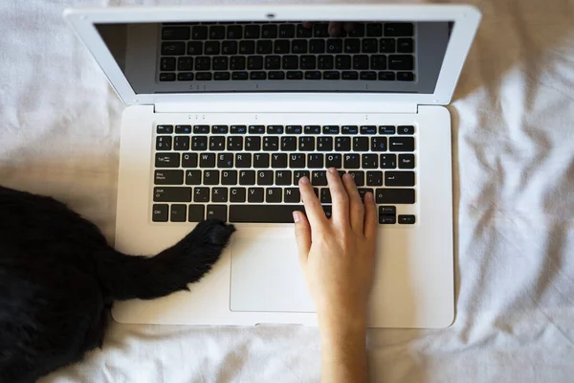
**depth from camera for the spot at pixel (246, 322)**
84.8 cm

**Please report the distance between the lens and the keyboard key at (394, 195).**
84.5 cm

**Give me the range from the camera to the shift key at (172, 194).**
85.8 cm

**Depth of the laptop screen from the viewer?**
80.3 cm

